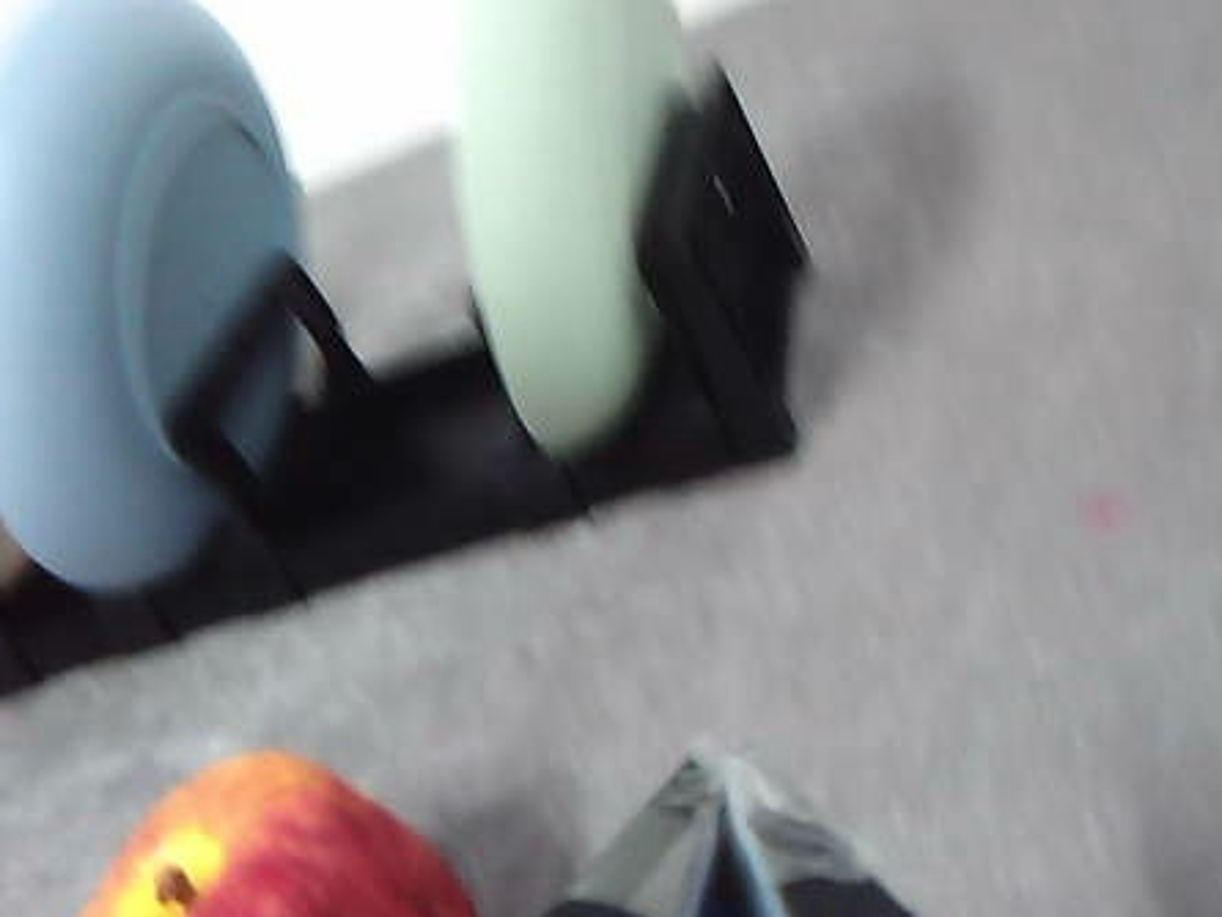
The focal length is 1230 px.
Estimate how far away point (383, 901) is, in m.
0.232
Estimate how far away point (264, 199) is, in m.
0.437
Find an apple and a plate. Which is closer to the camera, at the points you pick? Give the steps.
Apple: pixel (273, 893), depth ≈ 22.4 cm
Plate: pixel (119, 204), depth ≈ 34.2 cm
Depths: 22.4 < 34.2
Closer to the camera: apple
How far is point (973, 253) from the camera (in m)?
0.394
